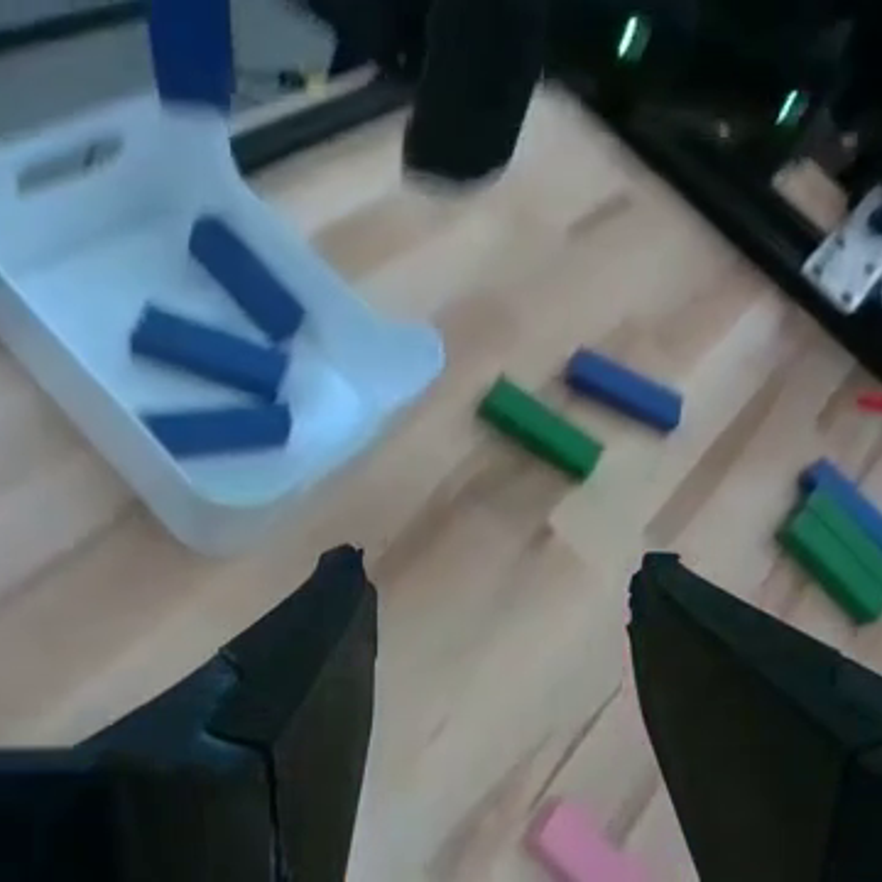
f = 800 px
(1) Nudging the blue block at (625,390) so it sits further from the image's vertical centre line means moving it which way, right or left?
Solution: right
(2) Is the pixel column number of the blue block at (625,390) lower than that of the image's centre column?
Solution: no
